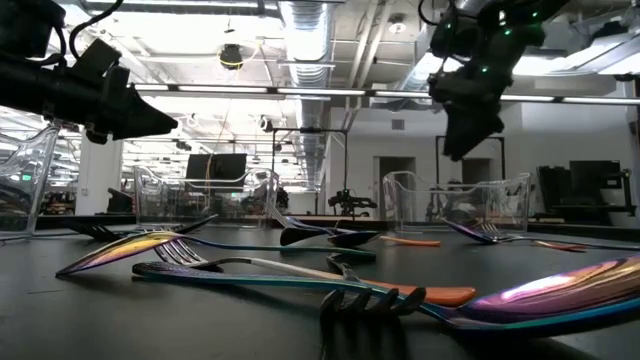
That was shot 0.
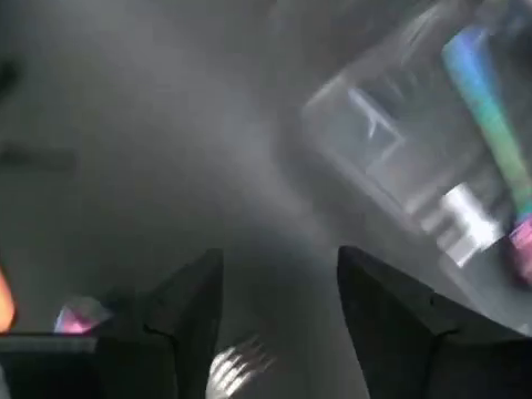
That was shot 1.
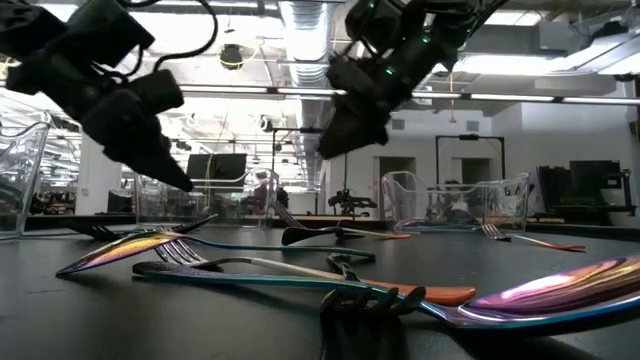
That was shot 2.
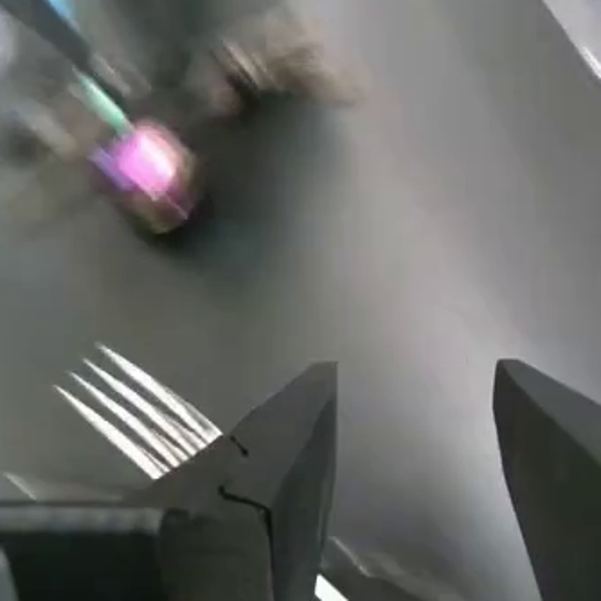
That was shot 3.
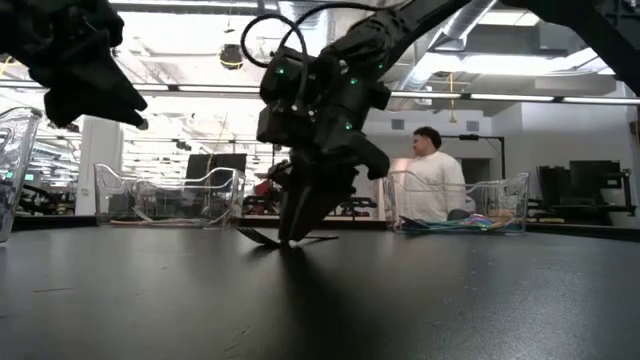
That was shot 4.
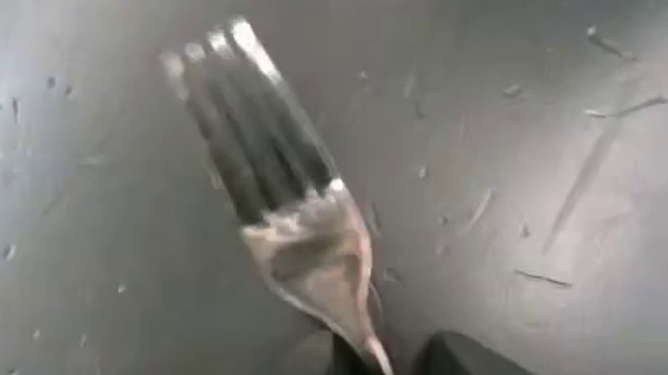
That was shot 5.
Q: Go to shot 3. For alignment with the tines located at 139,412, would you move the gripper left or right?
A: That's left.
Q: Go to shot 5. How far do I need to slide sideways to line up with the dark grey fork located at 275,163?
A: Best guess: 2.3 cm to the left.
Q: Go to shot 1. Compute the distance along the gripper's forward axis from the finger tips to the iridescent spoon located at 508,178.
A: About 10.4 cm along the axis.
